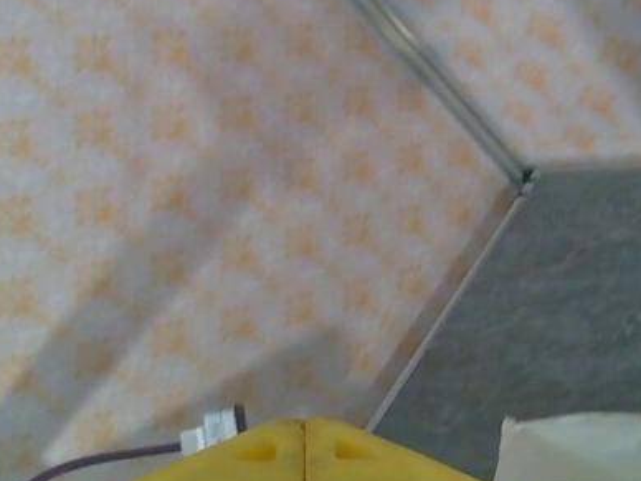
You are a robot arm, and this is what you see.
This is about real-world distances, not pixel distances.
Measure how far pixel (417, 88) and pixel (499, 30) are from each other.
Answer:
About 179 mm.
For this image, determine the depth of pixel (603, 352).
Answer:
About 698 mm.
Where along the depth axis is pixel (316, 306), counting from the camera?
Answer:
About 936 mm.
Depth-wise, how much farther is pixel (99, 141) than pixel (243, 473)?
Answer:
About 712 mm.
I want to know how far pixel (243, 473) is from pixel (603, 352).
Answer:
About 703 mm.
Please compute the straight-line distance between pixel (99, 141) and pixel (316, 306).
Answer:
About 374 mm.
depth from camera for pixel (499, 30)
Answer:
About 837 mm.
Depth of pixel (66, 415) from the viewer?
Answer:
About 792 mm.
